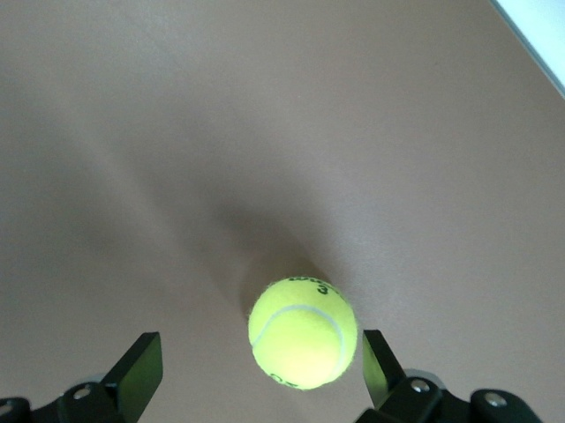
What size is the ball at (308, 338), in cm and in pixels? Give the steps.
Physical span ~ 6.4 cm
Endpoints: (262, 293), (343, 373)
Apparent span = sqrt((343 - 262)**2 + (373 - 293)**2) = 114 px
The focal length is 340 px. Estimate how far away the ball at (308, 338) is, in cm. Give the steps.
Distance from the camera = focal length * physical span / apparent span = 340 * 6.4 / 114 = 19.1 cm
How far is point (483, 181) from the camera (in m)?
0.240
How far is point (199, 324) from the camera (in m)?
0.243
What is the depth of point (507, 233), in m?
0.238
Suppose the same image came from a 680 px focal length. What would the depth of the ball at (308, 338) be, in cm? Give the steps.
Distance from the camera = focal length * physical span / apparent span = 680 * 6.4 / 114 = 38.2 cm
